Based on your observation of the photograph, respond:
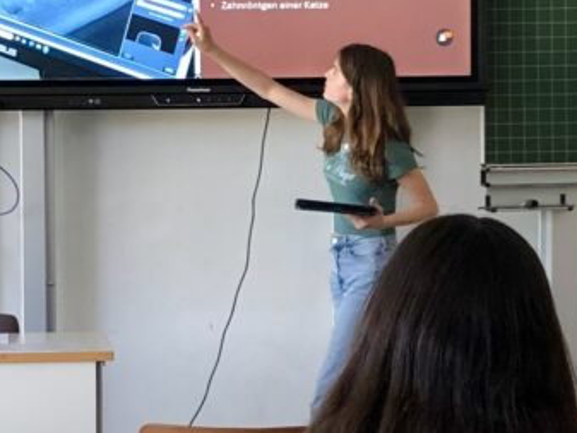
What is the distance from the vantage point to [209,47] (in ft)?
14.7

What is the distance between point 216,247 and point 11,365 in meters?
1.71

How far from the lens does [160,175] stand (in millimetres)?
5115

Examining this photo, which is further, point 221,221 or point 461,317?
point 221,221

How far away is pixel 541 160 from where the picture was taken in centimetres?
506

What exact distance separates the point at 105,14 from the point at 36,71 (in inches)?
11.5

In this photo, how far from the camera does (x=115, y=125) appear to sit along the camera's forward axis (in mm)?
5072

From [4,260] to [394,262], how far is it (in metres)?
3.78

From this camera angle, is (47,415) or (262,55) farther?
(262,55)

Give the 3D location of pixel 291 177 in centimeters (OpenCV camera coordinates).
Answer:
(1, -14, 516)

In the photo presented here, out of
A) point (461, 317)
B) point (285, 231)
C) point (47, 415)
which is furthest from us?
point (285, 231)

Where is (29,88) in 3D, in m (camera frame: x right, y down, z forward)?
(-0.85, -0.42, 4.66)

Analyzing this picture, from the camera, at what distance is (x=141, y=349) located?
518cm

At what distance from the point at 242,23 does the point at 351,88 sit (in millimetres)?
710

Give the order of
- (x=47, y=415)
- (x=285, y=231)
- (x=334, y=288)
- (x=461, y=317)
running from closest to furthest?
(x=461, y=317) → (x=47, y=415) → (x=334, y=288) → (x=285, y=231)

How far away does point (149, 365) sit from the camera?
5188mm

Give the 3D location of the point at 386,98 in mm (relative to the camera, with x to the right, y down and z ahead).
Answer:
(281, -341, 4145)

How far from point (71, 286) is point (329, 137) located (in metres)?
1.35

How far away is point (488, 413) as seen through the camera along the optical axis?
1.34m

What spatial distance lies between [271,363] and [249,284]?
11.7 inches

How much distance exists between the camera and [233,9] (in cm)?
471

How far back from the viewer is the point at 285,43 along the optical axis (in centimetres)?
475

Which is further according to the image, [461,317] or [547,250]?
[547,250]
